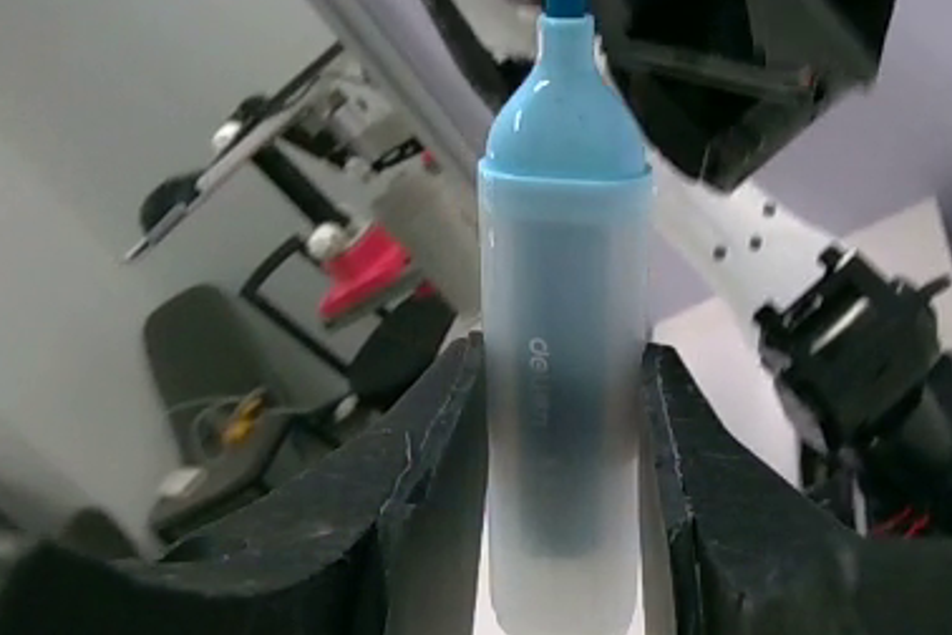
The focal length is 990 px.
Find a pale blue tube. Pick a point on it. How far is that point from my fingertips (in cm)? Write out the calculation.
Where the fingertips would meet: pixel (564, 367), depth ≈ 14.9 cm
Pale blue tube: pixel (562, 374), depth ≈ 13.9 cm
Ahead = object depth - fingertip depth = 13.9 - 14.9 = -1.0 cm
Right of the fingertips ≈ 0.0 cm
Down from the fingertips ≈ 0.0 cm
Distance = sqrt(ahead^2 + right^2 + down^2) = sqrt((-1.0)^2 + 0.0^2 + 0.0^2) = 1.0 cm
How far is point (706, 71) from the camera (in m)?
0.215
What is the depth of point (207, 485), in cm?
257.0
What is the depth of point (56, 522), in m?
2.552
